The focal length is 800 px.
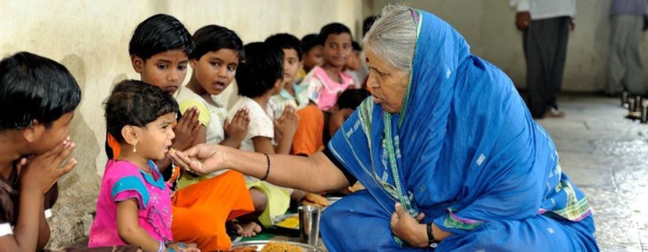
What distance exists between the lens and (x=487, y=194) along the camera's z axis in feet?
9.22

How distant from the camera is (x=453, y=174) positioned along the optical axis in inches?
112

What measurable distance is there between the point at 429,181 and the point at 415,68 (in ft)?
1.35

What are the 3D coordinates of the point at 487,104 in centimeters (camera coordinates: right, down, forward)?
(57, -8, 281)

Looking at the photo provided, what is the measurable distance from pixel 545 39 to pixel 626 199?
15.1ft

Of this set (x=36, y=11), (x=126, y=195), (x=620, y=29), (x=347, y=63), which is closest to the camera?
(x=126, y=195)

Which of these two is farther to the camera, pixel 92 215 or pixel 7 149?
pixel 92 215

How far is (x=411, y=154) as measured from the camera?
294 cm

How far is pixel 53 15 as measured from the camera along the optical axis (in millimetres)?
3596

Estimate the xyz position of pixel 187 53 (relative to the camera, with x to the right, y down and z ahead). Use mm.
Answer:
(-620, -329, 3641)

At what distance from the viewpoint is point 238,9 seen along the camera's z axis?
592cm

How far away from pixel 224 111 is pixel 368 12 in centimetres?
822

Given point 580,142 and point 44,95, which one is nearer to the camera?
point 44,95

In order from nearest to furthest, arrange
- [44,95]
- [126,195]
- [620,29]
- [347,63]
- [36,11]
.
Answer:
[44,95]
[126,195]
[36,11]
[347,63]
[620,29]

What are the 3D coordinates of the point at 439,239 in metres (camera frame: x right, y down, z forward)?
(0.42, 0.41, 2.87)

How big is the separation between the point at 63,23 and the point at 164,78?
0.57 metres

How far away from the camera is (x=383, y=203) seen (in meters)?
3.13

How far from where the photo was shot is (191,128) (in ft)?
10.9

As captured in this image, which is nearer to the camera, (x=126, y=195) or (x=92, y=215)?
(x=126, y=195)

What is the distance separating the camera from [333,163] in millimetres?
3266

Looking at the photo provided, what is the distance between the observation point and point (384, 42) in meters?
2.79

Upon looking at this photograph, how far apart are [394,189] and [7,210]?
4.52 ft

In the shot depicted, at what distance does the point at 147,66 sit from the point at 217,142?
0.58m
